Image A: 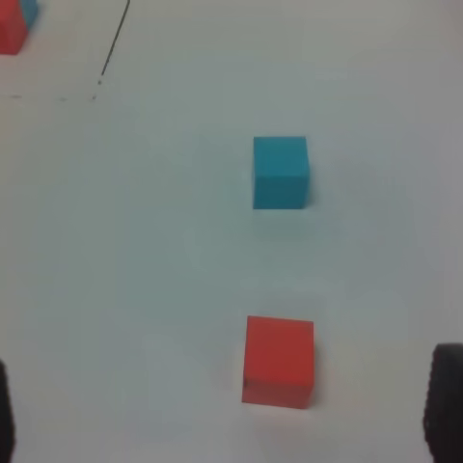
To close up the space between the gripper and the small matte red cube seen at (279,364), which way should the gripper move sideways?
right
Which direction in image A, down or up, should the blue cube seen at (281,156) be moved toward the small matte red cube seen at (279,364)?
down
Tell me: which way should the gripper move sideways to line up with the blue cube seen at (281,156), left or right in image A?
right
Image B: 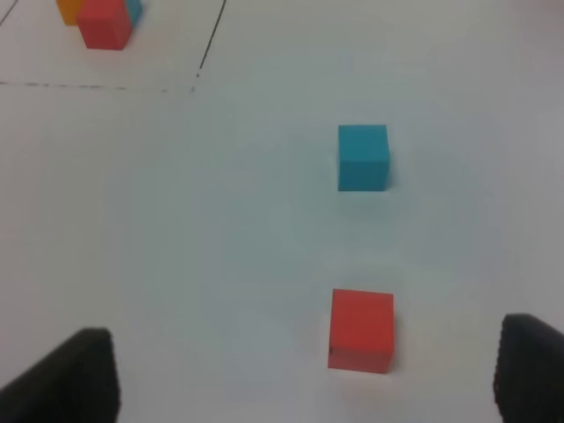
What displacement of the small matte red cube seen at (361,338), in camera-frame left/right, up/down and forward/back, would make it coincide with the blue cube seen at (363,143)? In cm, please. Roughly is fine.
right by 2 centimeters, up by 13 centimeters, forward by 10 centimeters
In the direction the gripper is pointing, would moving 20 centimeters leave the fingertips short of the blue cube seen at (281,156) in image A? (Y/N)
Y
